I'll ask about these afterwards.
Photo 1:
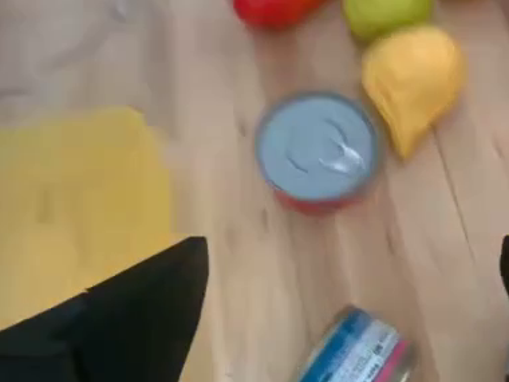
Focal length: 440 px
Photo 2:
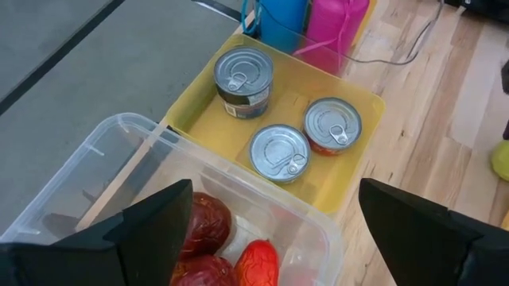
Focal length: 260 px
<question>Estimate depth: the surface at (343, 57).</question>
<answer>0.378 meters</answer>
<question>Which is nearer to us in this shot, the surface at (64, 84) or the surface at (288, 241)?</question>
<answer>the surface at (288, 241)</answer>
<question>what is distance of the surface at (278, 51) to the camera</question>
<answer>0.381 meters</answer>
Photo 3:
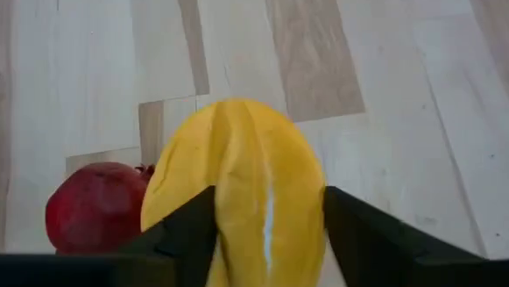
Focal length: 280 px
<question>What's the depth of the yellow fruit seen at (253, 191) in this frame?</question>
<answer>0.097 meters</answer>
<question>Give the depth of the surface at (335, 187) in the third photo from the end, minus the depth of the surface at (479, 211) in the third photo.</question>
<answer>0.132 meters</answer>
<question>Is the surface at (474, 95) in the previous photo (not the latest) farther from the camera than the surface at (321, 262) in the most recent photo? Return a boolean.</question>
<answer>true</answer>
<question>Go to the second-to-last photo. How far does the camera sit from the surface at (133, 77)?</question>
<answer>1.525 meters</answer>
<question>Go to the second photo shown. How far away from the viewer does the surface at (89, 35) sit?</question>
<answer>1.662 meters</answer>
